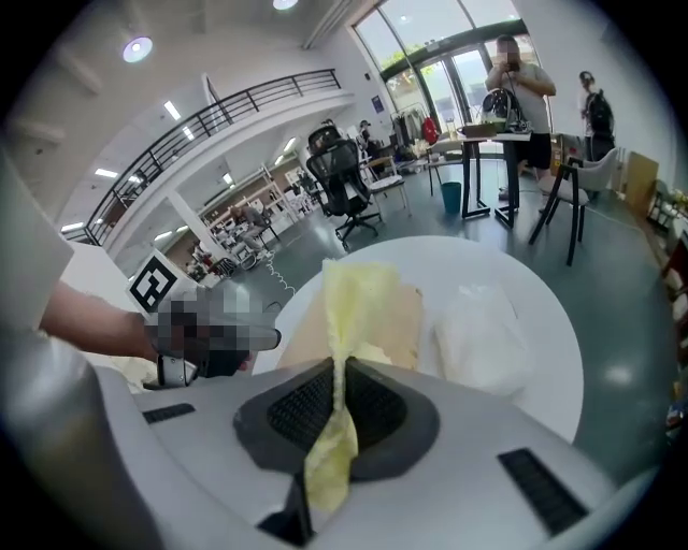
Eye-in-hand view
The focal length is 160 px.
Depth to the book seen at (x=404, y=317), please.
7.0in.

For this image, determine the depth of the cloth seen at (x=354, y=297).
4.3in.

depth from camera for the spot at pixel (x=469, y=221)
50.3in.

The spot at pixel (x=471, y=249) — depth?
10.0in.

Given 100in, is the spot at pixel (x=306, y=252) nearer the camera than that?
Yes.

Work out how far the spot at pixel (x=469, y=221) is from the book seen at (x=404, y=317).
66.5in.

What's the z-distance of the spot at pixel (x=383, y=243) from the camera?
14.9in.

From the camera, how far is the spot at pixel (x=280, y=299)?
64.8in.

